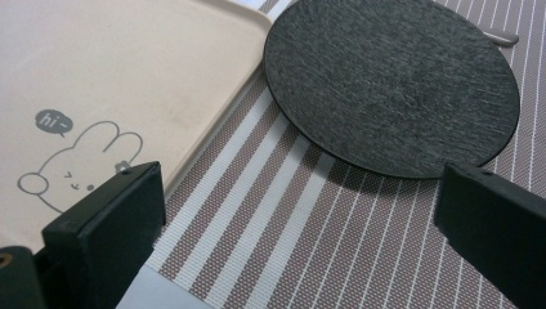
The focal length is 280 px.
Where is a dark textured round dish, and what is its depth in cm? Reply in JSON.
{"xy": [393, 86], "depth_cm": 23.7}
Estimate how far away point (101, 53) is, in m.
0.249
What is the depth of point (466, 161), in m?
0.199
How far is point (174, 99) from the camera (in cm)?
23.0
